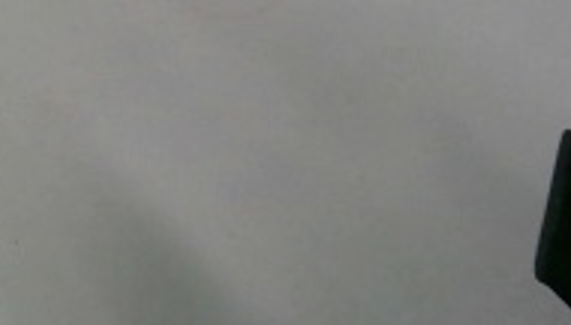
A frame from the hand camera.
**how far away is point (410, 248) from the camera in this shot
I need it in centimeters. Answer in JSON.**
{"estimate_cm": 14.8}

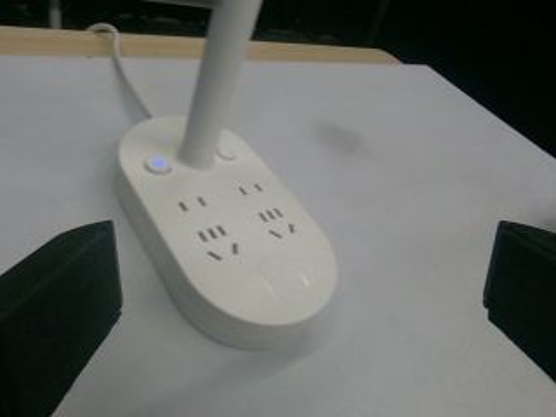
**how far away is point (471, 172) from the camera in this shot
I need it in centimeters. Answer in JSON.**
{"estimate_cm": 45.5}

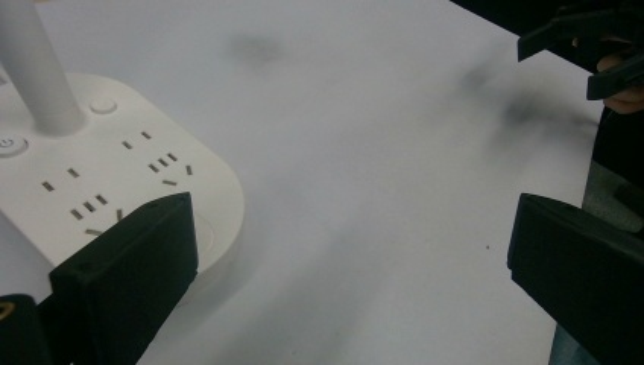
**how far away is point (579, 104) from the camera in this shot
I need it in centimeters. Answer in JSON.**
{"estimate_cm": 42.9}

